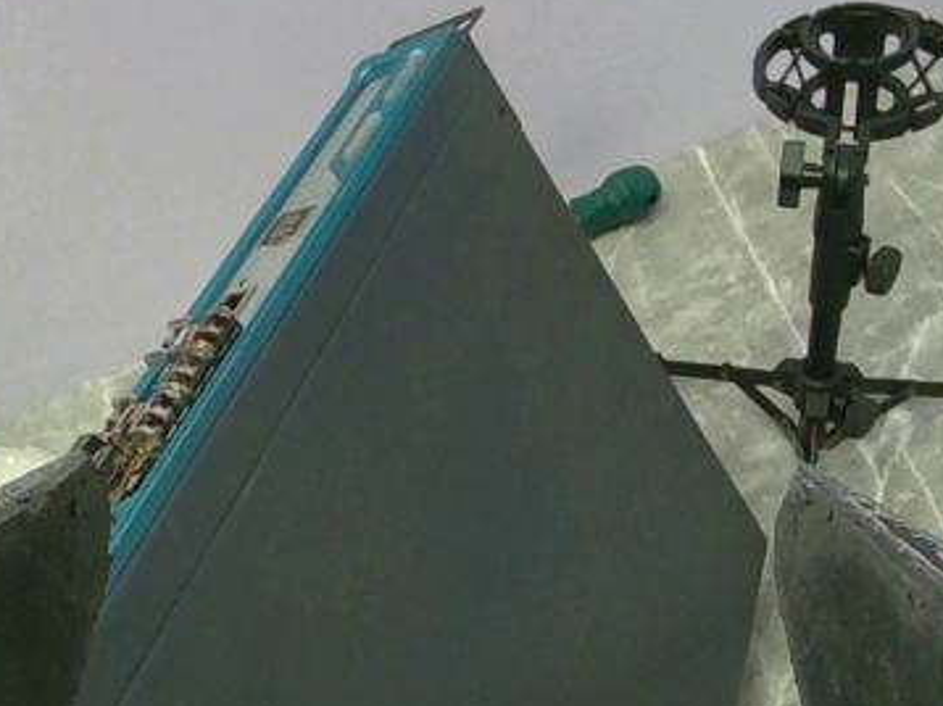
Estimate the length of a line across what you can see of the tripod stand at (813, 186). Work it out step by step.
Actual size ≈ 20.8 cm
Endpoints: (795, 18), (841, 440)
Size in the image = √((841 − 795)² + (440 − 18)²) = 424 px
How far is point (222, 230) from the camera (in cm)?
69.2
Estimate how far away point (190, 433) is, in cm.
26.7
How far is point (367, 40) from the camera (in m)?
0.657
